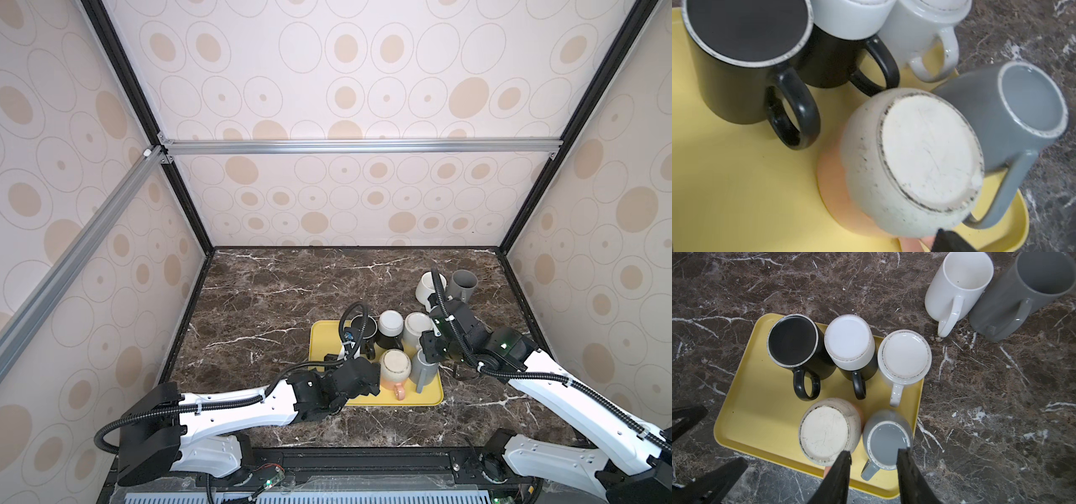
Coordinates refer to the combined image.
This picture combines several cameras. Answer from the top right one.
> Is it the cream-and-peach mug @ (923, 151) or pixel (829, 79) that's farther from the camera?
Pixel (829, 79).
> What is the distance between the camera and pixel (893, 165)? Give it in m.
0.17 metres.
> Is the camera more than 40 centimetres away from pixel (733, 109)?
No.
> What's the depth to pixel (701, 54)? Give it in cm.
14 centimetres.
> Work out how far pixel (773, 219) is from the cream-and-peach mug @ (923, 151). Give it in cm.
12 centimetres.
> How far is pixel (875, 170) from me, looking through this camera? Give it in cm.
17 centimetres.
